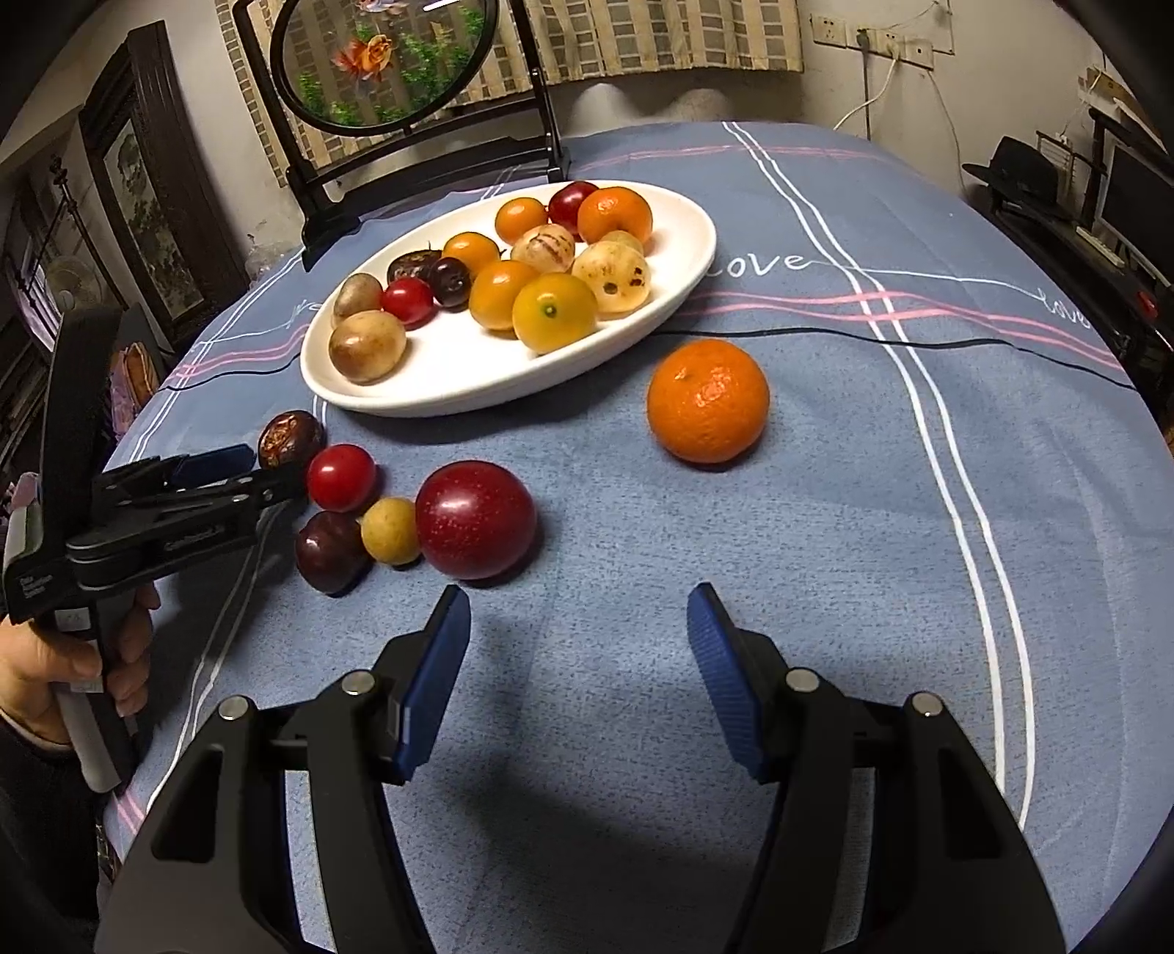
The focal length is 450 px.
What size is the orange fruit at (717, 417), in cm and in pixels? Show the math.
Actual span ≈ 4.2 cm
Endpoints: (674, 351), (741, 453)
Span in the image = √((741 − 674)² + (453 − 351)²) = 122 px
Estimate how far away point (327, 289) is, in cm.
35.2
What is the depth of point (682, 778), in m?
0.098
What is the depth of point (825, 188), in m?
0.282
